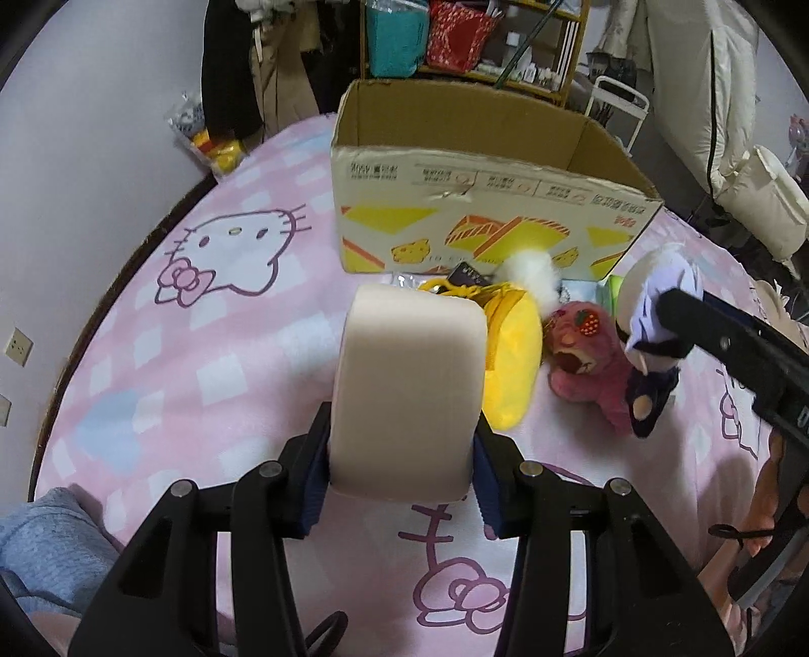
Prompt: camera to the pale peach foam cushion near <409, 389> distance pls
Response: It's roughly 95 mm from the lens.

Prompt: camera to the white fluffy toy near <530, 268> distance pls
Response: It's roughly 200 mm from the lens.

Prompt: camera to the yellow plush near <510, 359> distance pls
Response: It's roughly 157 mm from the lens.

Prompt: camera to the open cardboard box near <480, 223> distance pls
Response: It's roughly 192 mm from the lens.

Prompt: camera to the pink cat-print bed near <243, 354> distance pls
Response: It's roughly 202 mm from the lens.

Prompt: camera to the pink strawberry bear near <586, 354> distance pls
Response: It's roughly 178 mm from the lens.

